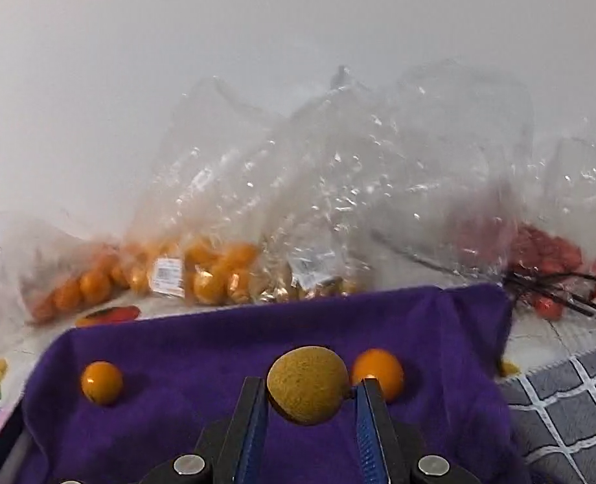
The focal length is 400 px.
In this photo, does point (x=296, y=179) lie less than 85 cm from the point the shot was taken from?
yes
Any idea how far point (x=149, y=411) is from point (x=56, y=471) (centimetres)?
It comes to 8.8 cm.
Depth-wise, point (x=563, y=122) or point (x=149, y=411): which comes first?
point (x=149, y=411)
Give the 3D distance separating point (x=111, y=367) and point (x=47, y=0). In centimetres, please.
I'd say 48.6 cm.
How far is point (x=56, y=471) from where the picture was taken (centimetres)?
That's 21.0 cm.
Any idea how far point (x=328, y=332) is from point (x=296, y=179) (centimetres)?
~15.0 cm
Of point (x=328, y=332) and point (x=47, y=0), which one is farther from the camera?
Point (x=47, y=0) is deeper.
Is point (x=111, y=367) at less than 20 cm from the camera?
no
